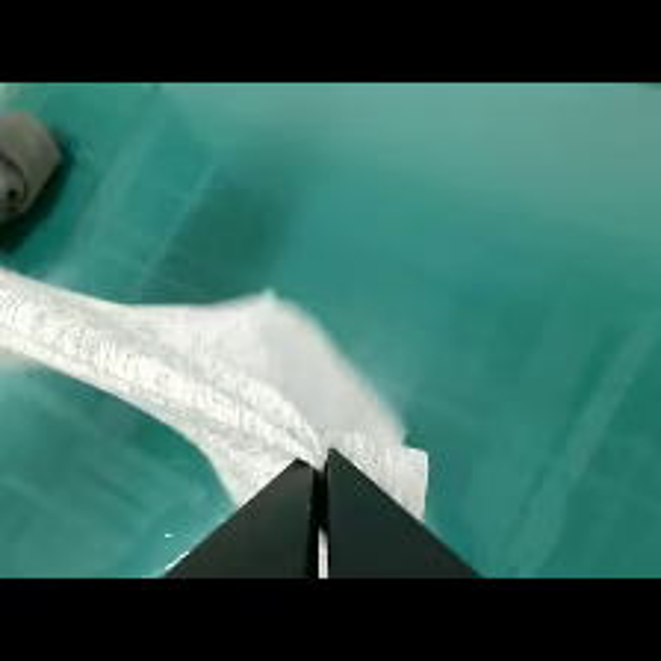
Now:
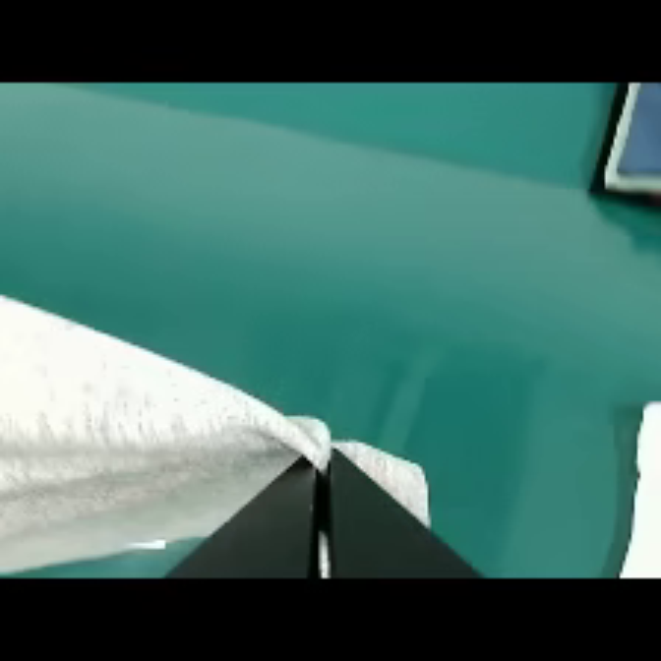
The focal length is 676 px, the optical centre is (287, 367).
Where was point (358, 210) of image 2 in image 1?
[570, 147]
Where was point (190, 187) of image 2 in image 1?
[361, 110]
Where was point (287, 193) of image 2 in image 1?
[479, 121]
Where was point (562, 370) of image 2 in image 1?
out of view
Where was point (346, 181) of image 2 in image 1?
[560, 106]
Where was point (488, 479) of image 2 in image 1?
out of view
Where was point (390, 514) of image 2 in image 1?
on the gripper
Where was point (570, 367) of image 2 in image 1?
out of view
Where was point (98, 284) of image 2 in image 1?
[246, 223]
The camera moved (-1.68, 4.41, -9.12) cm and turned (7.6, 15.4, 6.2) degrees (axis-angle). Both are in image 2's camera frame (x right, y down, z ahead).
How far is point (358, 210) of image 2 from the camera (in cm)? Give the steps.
Match in image 1: (570, 147)
Lens distortion: small
Corrected for the turn = (570, 147) rotated by (-7.6, -15.4, -6.2) degrees = (350, 237)
Parallax in y = 237 - 210 = 27 px
Pixels from centre = 237 - 367 = -130 px
Depth = (focal length · move down - pixels from centre · move ahead) / parallax = (676 · 4.41 - (-130) · (-9.12)) / 27 = (2981.16 - 1185.6) / 27 = 1795.56 / 27 = 66.5 cm
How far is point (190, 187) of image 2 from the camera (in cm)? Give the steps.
Match in image 1: (361, 110)
Lens distortion: small
Corrected for the turn = (361, 110) rotated by (-7.6, -15.4, -6.2) degrees = (156, 210)
Parallax in x = 156 - 190 = -34 px
Pixels from centre = 156 - 287 = -131 px
Depth = (focal length · move right - pixels from centre · move ahead) / parallax = (676 · (-1.68) - (-131) · (-9.12)) / (-34) = (-1135.68 - 1194.72) / (-34) = -2330.4 / (-34) = 68.5 cm
